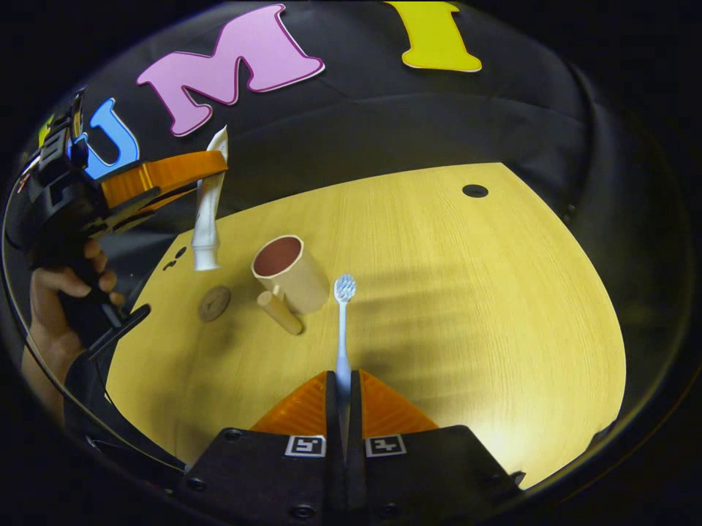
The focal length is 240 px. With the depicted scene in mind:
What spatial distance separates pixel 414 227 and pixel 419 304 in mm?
166

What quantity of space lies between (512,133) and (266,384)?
0.74 meters

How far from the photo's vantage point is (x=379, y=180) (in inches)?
21.07

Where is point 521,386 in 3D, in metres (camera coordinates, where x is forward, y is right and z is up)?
(0.170, 0.190, -0.151)

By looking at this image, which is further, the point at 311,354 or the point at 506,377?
the point at 311,354

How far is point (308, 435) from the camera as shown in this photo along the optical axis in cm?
6.5

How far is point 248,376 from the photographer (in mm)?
279

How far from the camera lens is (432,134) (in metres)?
0.42

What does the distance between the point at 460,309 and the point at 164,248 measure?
1.03 meters

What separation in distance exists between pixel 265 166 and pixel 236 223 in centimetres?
21.6

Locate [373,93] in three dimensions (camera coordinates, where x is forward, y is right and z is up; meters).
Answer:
(0.347, 0.049, 0.379)

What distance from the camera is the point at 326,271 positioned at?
0.38m

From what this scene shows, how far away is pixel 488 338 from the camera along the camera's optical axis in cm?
22.8

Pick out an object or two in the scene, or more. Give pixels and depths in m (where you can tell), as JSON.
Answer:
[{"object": "pale blue toothbrush", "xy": [343, 321]}, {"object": "desktop", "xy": [456, 292], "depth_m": 0.284}, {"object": "toothpaste tube", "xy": [208, 212], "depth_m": 0.146}, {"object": "round brown coaster", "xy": [213, 302], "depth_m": 0.413}, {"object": "cup", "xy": [289, 272], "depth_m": 0.276}]

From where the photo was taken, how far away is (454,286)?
291 millimetres

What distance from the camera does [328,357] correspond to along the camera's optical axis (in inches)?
10.80

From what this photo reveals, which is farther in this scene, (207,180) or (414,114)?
(414,114)

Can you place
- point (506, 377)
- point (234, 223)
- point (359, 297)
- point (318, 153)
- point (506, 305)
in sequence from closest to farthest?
1. point (506, 377)
2. point (506, 305)
3. point (359, 297)
4. point (318, 153)
5. point (234, 223)
